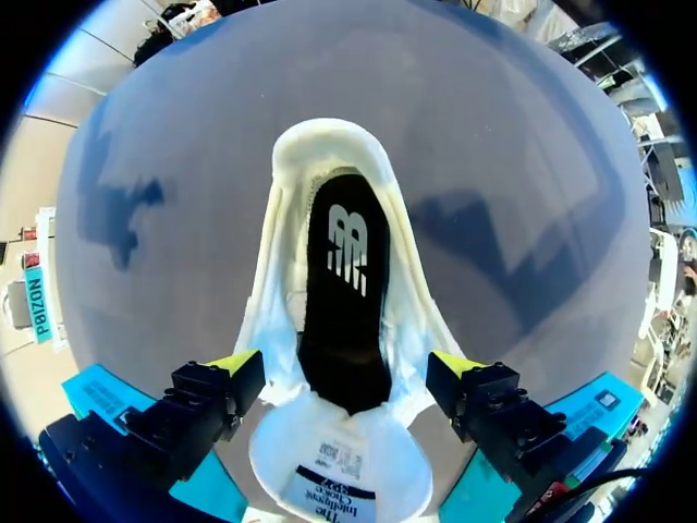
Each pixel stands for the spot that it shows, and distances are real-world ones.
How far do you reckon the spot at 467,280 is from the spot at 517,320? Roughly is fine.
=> About 9 centimeters.
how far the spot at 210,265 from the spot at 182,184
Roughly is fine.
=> About 10 centimeters.
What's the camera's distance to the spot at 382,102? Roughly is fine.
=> About 18 centimeters.
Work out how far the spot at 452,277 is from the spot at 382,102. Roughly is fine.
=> About 18 centimeters.
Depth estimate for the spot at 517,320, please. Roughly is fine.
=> About 19 centimeters.
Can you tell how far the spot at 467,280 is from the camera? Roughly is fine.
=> About 19 centimeters.
